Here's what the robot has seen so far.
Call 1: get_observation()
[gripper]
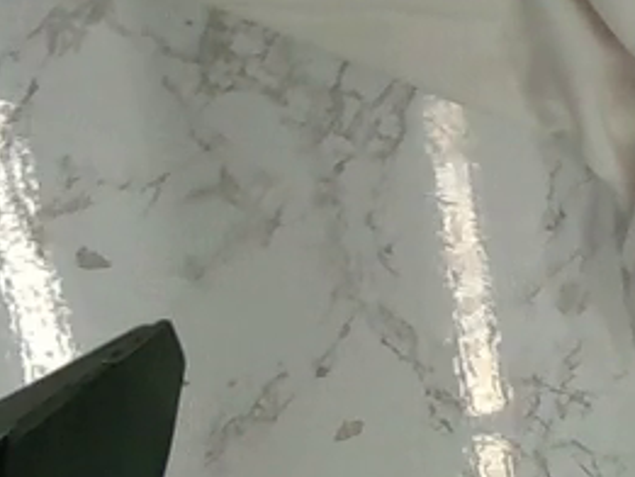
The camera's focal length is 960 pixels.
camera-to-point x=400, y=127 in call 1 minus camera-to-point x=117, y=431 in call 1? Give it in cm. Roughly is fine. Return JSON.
{"answer_cm": 19}
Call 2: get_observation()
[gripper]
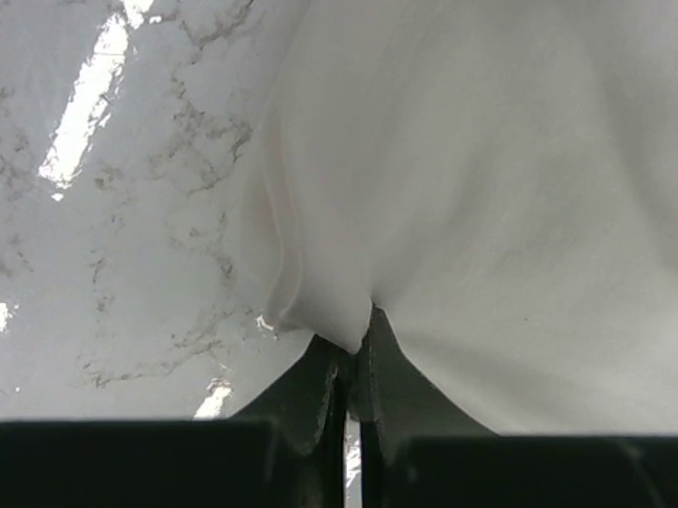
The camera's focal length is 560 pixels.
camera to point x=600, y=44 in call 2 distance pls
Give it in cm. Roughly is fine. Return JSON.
{"answer_cm": 12}
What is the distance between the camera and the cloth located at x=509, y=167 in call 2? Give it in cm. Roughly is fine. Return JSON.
{"answer_cm": 13}
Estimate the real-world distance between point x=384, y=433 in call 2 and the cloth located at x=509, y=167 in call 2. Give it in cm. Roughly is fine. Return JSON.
{"answer_cm": 8}
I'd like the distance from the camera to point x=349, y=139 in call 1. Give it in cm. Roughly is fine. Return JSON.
{"answer_cm": 32}
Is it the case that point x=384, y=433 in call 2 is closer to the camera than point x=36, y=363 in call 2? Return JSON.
{"answer": true}
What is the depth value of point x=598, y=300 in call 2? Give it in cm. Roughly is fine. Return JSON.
{"answer_cm": 15}
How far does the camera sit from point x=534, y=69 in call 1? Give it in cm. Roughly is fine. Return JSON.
{"answer_cm": 32}
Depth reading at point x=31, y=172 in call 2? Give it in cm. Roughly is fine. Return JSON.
{"answer_cm": 12}
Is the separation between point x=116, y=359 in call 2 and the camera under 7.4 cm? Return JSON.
{"answer": false}
